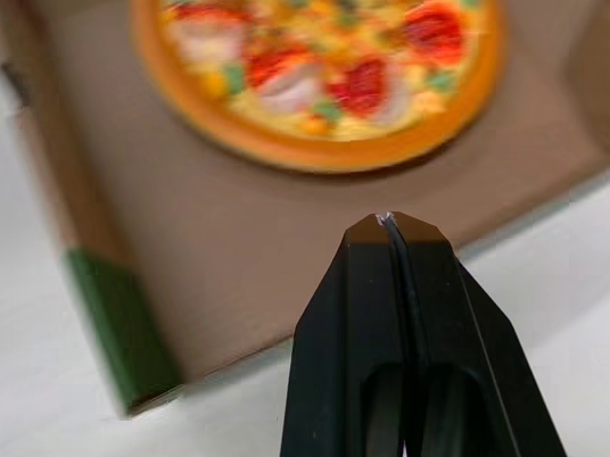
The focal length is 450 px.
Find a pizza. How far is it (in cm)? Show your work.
Pixel: (329, 25)
Endpoints: (161, 26), (487, 26)
Span in pixels = 487 - 161 = 326 px
Actual span ≈ 14.4 cm
Distance from the camera = focal length × actual span / span in pixels = 450 × 14.4 / 326 = 19.9 cm
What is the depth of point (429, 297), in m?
0.066
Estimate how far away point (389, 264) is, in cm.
7.2
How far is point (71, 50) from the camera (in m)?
0.201
